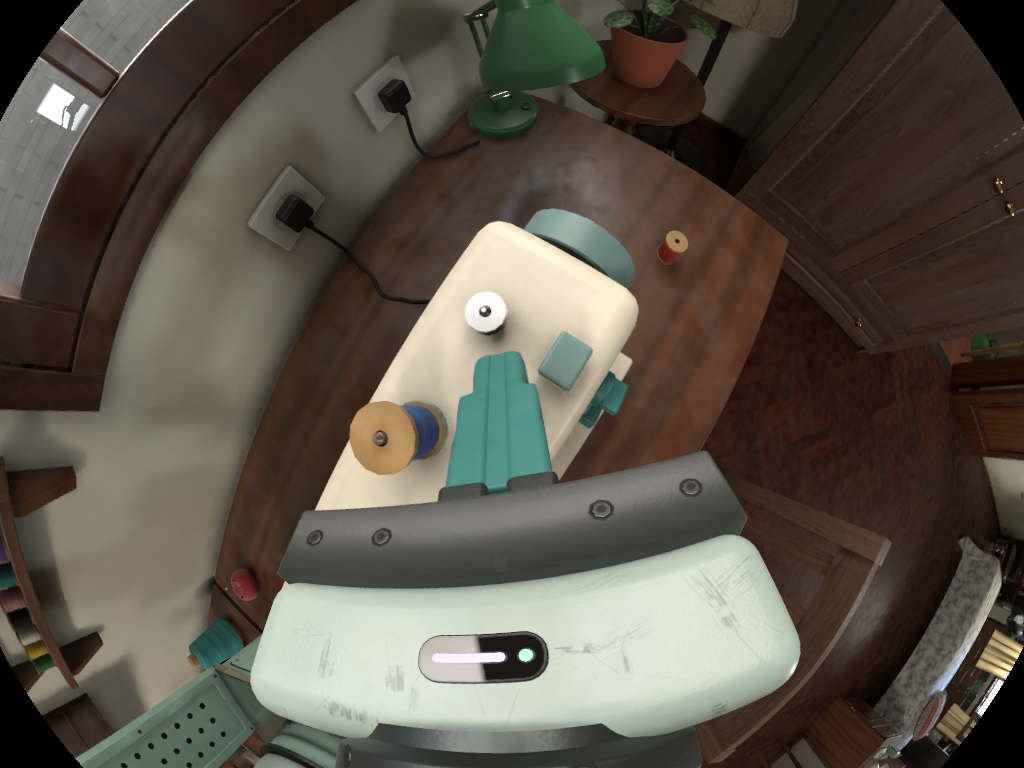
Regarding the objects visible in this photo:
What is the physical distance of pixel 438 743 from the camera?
0.083ft

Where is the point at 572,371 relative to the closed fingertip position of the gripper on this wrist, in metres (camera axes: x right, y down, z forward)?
(0.031, -0.005, 0.006)

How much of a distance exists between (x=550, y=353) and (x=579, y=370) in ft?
0.052

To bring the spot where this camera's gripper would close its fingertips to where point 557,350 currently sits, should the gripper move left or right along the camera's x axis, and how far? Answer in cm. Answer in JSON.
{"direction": "right", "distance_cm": 2.5}

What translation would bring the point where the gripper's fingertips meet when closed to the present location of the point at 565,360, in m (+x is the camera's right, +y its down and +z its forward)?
(0.028, -0.010, 0.007)

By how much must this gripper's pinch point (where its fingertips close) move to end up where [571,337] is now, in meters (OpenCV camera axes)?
(0.031, -0.021, 0.007)

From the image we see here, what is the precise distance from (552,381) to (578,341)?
23 mm

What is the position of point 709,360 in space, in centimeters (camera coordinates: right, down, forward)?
(26.3, -3.1, 41.1)

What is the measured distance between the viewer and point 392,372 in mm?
188

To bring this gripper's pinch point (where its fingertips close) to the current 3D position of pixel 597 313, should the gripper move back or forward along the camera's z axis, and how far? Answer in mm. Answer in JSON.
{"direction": "forward", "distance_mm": 24}

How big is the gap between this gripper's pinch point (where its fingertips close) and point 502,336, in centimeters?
3.7

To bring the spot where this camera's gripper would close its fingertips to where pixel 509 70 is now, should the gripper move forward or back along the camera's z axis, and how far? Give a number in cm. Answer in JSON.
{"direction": "forward", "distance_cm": 7.4}

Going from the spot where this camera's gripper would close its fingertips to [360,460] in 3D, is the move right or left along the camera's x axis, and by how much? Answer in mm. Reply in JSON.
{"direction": "left", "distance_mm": 60}

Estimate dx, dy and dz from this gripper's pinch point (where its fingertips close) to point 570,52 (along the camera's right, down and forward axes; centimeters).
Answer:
(5.7, -30.0, 5.6)

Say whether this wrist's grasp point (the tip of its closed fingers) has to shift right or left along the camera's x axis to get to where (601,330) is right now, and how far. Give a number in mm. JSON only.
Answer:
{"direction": "right", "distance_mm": 50}

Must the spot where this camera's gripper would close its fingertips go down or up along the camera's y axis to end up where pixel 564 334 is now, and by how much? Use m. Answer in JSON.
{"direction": "up", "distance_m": 0.022}

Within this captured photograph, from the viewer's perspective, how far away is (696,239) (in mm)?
419

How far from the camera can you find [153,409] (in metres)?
0.261

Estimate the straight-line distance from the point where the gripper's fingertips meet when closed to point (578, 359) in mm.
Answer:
36

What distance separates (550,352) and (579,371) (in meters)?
0.016
